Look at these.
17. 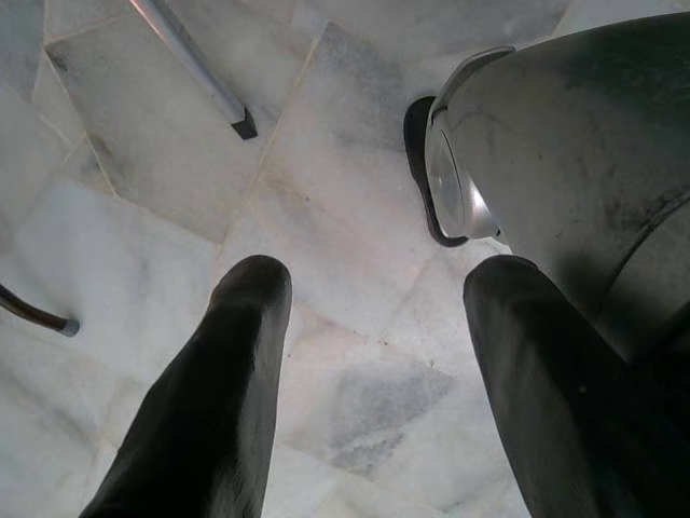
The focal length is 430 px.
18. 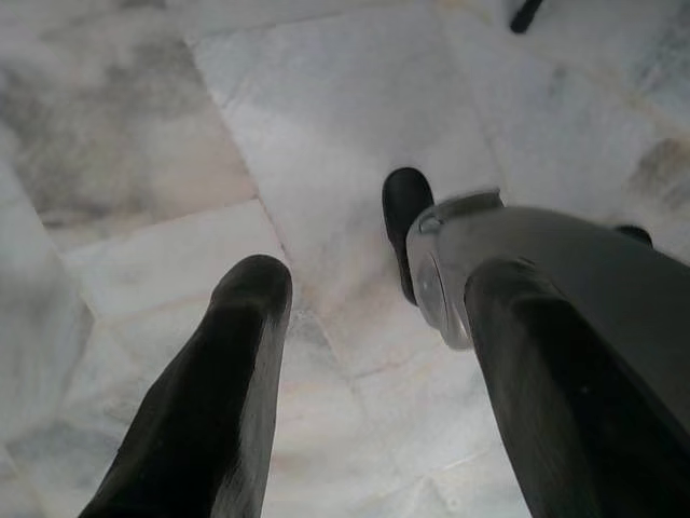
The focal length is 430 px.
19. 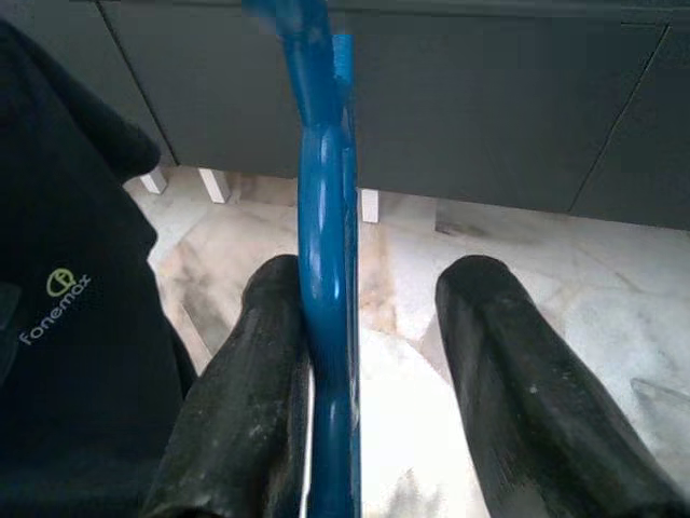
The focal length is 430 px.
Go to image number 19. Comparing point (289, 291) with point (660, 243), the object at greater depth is point (660, 243).
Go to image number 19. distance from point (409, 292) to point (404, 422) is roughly 255 millimeters
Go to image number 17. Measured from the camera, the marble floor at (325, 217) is 580 millimeters away.
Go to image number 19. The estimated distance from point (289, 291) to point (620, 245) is 1022 millimeters.
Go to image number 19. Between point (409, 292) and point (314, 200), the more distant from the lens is point (409, 292).
